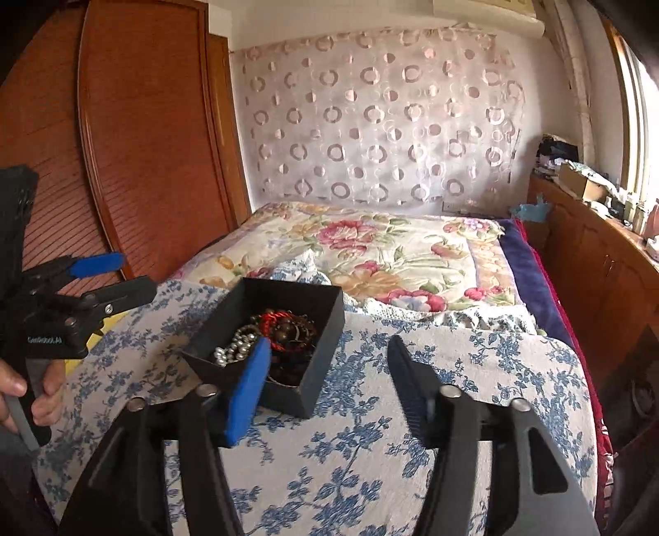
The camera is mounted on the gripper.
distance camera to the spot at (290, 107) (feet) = 5.6
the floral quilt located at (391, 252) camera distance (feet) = 3.2
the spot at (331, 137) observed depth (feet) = 5.9
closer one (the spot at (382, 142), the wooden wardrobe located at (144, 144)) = wooden wardrobe located at (144, 144)
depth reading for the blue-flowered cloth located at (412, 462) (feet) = 0.5
